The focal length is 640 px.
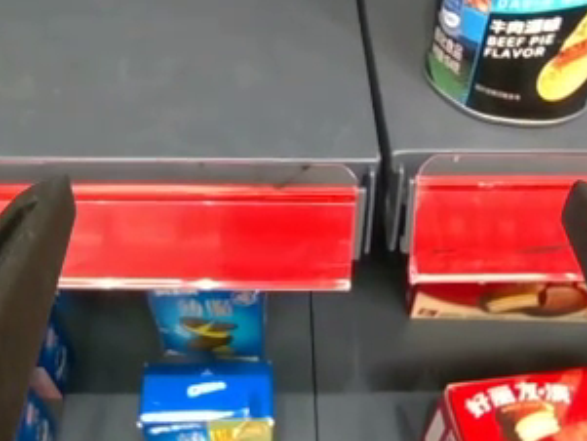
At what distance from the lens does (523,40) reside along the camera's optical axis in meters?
0.213

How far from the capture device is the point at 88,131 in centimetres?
23.5

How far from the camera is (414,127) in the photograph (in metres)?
0.238

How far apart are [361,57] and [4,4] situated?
16.1 cm

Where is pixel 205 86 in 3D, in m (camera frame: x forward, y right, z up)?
(0.251, -0.035, 0.053)

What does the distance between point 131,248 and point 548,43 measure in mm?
162

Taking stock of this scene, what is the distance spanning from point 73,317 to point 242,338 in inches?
7.32

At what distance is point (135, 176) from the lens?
22.8cm

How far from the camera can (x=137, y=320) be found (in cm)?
63.2

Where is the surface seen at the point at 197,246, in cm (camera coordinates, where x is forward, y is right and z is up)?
(23.5, -3.5, -1.0)

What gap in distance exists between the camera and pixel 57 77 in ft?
0.828

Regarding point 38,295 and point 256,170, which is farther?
point 256,170

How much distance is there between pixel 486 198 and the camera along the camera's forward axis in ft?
0.757

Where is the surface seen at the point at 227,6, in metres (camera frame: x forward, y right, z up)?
(0.282, -0.030, 0.095)

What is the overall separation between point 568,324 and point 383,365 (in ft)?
0.634

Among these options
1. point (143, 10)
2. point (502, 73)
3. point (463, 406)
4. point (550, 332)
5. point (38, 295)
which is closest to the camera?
point (38, 295)

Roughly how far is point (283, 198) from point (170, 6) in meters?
0.116

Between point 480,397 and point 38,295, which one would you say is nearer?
point 38,295

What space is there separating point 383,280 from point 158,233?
0.459 m

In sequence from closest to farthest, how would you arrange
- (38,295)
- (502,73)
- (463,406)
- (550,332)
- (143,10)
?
1. (38,295)
2. (502,73)
3. (143,10)
4. (463,406)
5. (550,332)

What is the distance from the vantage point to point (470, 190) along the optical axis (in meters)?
0.229

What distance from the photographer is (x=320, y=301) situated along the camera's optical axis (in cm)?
65.1

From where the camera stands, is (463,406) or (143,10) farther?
(463,406)
